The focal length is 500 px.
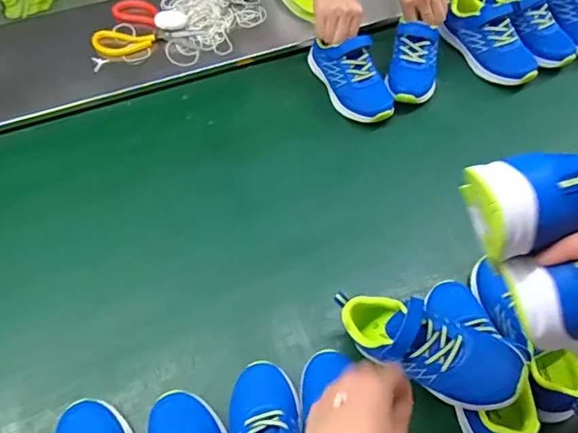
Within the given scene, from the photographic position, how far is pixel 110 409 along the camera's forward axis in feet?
1.899

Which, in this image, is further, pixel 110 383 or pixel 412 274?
pixel 412 274

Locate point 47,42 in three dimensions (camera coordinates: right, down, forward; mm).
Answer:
(-417, -301, 883)

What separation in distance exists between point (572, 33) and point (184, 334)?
2.667 ft

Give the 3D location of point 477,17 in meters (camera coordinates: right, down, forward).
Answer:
(0.310, -0.329, 0.822)

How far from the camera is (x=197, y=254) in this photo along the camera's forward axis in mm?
756

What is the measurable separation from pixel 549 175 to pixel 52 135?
0.686m

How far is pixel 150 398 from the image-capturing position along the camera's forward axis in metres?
0.608

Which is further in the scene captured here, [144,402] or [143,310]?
[143,310]

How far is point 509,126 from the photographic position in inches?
34.43

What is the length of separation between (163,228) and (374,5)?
0.799m

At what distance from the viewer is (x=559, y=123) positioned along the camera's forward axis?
858 mm

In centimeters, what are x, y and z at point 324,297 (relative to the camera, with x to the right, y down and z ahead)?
(4.8, 10.9, 67.5)

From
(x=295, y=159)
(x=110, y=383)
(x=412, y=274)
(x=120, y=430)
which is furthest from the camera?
(x=295, y=159)

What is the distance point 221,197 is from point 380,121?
0.898 feet

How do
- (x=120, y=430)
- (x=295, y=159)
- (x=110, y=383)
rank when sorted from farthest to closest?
(x=295, y=159)
(x=110, y=383)
(x=120, y=430)

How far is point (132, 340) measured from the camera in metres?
0.665

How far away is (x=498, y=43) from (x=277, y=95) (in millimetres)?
374

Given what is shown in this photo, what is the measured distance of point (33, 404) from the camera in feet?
1.985

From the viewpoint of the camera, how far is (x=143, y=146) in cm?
78.0

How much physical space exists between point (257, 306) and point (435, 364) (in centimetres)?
25.5

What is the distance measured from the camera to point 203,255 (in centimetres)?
75.9
